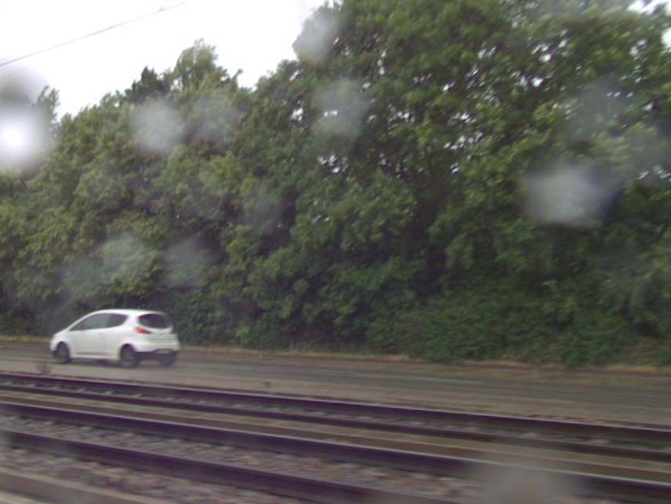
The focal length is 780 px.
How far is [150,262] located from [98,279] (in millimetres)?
4012

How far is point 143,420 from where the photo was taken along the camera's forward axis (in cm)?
1021

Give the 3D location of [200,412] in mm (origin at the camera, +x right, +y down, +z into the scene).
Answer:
(-2014, 2348, 11656)

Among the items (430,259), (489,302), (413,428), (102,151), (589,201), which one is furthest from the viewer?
(102,151)

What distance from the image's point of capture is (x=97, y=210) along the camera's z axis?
3135 cm

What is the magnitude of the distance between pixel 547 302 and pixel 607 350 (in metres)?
3.16

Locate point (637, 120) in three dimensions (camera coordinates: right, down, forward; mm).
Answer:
(7037, -3024, 21271)

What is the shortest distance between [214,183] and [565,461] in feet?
74.8

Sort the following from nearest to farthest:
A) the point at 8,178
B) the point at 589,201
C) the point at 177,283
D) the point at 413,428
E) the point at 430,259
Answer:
the point at 413,428, the point at 589,201, the point at 430,259, the point at 177,283, the point at 8,178

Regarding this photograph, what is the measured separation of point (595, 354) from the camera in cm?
2157

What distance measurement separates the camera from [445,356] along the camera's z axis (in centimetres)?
2337

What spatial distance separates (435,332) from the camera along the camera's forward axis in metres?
23.8

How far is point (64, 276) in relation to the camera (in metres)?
34.6

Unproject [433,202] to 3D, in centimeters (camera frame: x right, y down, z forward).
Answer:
(278, -142, 2494)

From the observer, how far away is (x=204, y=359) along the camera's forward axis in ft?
63.8

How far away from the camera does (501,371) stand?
75.0 feet

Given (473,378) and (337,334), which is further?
(337,334)

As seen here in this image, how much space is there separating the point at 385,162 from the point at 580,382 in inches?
449

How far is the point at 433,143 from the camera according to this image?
23.5 m

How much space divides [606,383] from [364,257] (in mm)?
7257

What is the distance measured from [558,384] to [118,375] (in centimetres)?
1145

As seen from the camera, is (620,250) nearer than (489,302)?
Yes
